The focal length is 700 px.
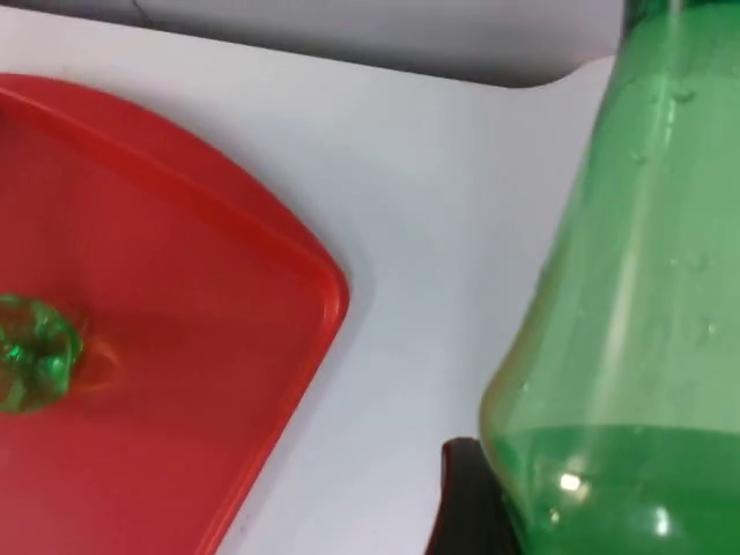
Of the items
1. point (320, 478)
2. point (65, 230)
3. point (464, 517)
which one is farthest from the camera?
point (65, 230)

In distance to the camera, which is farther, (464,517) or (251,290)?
(251,290)

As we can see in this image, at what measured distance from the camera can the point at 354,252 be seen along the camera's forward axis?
37.3 cm

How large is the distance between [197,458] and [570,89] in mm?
274

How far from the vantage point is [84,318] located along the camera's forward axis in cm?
38.4

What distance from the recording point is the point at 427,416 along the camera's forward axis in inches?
14.13

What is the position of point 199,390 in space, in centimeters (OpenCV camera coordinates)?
(-8.9, 4.9, 37.2)

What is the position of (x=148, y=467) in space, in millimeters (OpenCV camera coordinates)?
(-115, 89, 370)

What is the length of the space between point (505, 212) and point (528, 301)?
4.8 centimetres

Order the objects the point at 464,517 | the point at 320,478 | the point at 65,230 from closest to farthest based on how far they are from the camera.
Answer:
1. the point at 464,517
2. the point at 320,478
3. the point at 65,230

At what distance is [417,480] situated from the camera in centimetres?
35.6

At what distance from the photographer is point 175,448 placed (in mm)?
370

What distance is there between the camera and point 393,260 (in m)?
0.370

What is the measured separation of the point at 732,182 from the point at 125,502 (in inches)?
12.93

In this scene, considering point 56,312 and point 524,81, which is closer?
point 56,312

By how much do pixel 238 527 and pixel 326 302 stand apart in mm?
124

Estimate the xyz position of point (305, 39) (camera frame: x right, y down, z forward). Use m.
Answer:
(-0.037, -0.153, 0.420)

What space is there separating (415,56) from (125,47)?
0.166 m

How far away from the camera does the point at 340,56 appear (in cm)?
43.0

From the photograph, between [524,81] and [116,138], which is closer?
[116,138]

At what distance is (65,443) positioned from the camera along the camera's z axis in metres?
0.377

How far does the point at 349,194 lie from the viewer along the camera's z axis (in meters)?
0.378

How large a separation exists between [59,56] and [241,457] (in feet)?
0.822
